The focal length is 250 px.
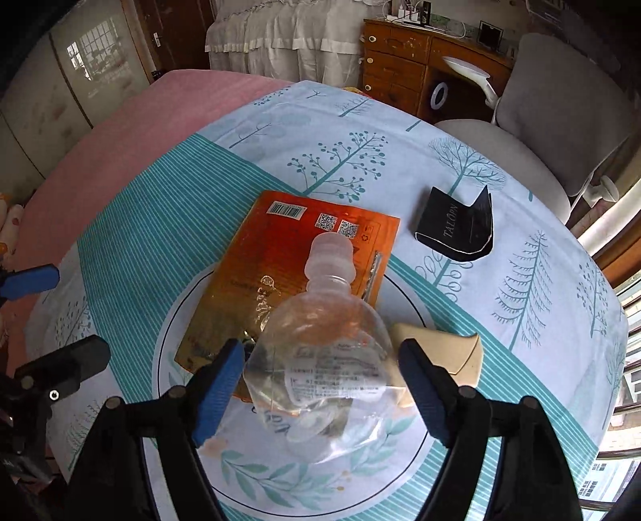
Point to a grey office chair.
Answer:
[553, 120]

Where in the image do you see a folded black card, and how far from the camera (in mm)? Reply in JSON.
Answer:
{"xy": [457, 229], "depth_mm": 171}

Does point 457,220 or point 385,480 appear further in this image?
point 457,220

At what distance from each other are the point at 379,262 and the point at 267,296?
0.256ft

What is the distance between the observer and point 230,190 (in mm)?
210

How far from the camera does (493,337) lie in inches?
5.59

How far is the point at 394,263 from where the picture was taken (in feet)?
0.56

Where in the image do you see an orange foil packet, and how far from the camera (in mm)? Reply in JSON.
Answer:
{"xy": [281, 257], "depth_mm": 167}

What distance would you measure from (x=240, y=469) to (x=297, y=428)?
0.216ft

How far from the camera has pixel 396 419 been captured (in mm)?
126

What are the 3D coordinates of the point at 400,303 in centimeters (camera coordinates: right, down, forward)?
(5.3, 1.9, 15.8)

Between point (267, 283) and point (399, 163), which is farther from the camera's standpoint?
point (399, 163)

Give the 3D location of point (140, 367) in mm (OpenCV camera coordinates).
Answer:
(-140, 71, 142)

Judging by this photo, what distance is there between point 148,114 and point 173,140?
459mm

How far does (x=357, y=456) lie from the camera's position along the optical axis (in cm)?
11.7

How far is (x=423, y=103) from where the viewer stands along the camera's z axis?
0.85m

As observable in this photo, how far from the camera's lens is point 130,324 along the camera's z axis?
15.7 cm

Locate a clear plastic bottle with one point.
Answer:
(321,345)

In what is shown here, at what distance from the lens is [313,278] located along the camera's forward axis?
0.431 feet

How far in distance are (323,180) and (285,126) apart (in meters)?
0.12

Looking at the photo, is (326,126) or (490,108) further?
(490,108)
